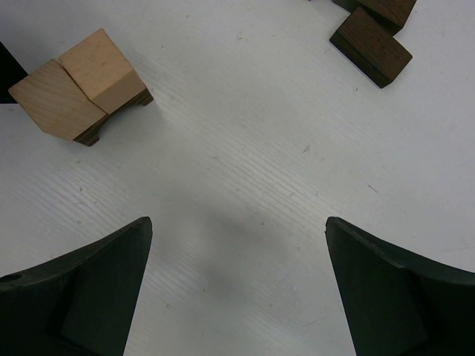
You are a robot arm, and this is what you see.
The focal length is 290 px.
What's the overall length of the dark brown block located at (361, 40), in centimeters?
5.8
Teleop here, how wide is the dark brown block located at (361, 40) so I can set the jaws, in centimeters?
3.2
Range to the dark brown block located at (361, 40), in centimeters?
22.2
